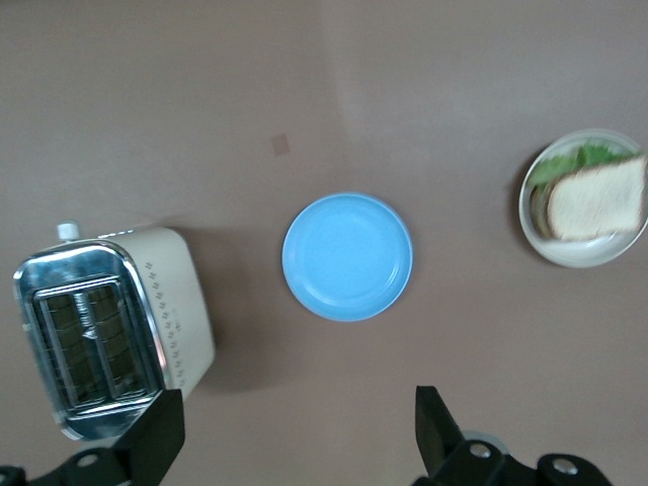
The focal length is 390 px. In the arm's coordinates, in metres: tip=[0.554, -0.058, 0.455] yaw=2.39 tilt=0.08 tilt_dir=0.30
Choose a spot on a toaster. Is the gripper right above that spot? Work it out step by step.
Toaster: pixel (117, 328)
Spot straight below the gripper: (332, 239)
Gap right in the image ≈ -0.264 m
Gap up in the image ≈ -0.084 m
Image right, in the arm's axes = (cos(yaw), sin(yaw)) = (cos(2.39), sin(2.39)) = (-0.731, 0.683)
Image up, in the arm's axes = (-sin(yaw), cos(yaw)) = (-0.683, -0.731)
Move = gap right × image right + gap up × image up = -0.264 × (-0.731, 0.683) + (-0.084) × (-0.683, -0.731) = (0.250, -0.119) m
New position = tip + move = (0.554, -0.058) + (0.250, -0.119) = (0.804, -0.177) m
Length of the move = √(0.250² + (-0.119)²) = 0.277 m
Lined up (within 0.02 m)? 0.277 ≥ 0.02, so no
